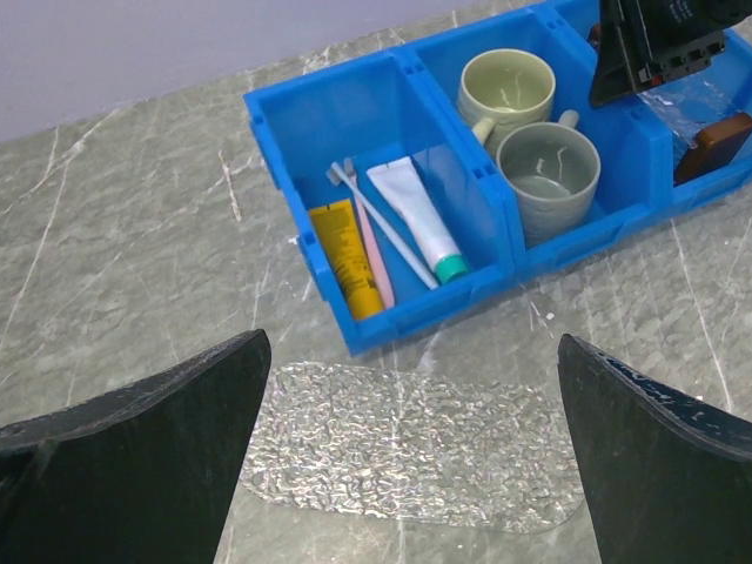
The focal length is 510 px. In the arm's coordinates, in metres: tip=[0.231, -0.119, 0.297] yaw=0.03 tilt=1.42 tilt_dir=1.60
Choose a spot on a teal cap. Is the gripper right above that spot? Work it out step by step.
Teal cap: at (452, 267)
Going straight down, the gripper lands at: (421, 492)
Error right in the image ≈ 0.024 m
Error up in the image ≈ 0.173 m
Image right, in the arm's axes = (cos(yaw), sin(yaw)) = (cos(0.03), sin(0.03)) = (1.000, 0.030)
Image up, in the arm's axes = (-sin(yaw), cos(yaw)) = (-0.030, 1.000)
Move = error right · image right + error up · image up = 0.024 · (1.000, 0.030) + 0.173 · (-0.030, 1.000) = (0.019, 0.174) m
New position = tip + move = (0.231, -0.119) + (0.019, 0.174) = (0.250, 0.055) m
Length of the move = √(0.019² + 0.174²) = 0.175 m
Lined up (within 0.02 m)? 0.175 ≥ 0.02, so no
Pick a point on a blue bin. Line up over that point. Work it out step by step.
Blue bin: at (366, 111)
Going straight down, the gripper lands at: (421, 492)
Error right in the image ≈ -0.061 m
Error up in the image ≈ 0.341 m
Image right, in the arm's axes = (cos(yaw), sin(yaw)) = (cos(0.03), sin(0.03)) = (1.000, 0.030)
Image up, in the arm's axes = (-sin(yaw), cos(yaw)) = (-0.030, 1.000)
Move = error right · image right + error up · image up = -0.061 · (1.000, 0.030) + 0.341 · (-0.030, 1.000) = (-0.071, 0.339) m
New position = tip + move = (0.231, -0.119) + (-0.071, 0.339) = (0.160, 0.220) m
Length of the move = √((-0.071)² + 0.339²) = 0.346 m
Already lined up (within 0.02 m)? 0.346 ≥ 0.02, so no
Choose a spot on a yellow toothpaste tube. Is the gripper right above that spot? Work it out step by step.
Yellow toothpaste tube: at (335, 222)
Going straight down, the gripper lands at: (421, 492)
Error right in the image ≈ -0.087 m
Error up in the image ≈ 0.239 m
Image right, in the arm's axes = (cos(yaw), sin(yaw)) = (cos(0.03), sin(0.03)) = (1.000, 0.030)
Image up, in the arm's axes = (-sin(yaw), cos(yaw)) = (-0.030, 1.000)
Move = error right · image right + error up · image up = -0.087 · (1.000, 0.030) + 0.239 · (-0.030, 1.000) = (-0.094, 0.236) m
New position = tip + move = (0.231, -0.119) + (-0.094, 0.236) = (0.137, 0.117) m
Length of the move = √((-0.094)² + 0.236²) = 0.254 m
Lined up (within 0.02 m)? 0.254 ≥ 0.02, so no
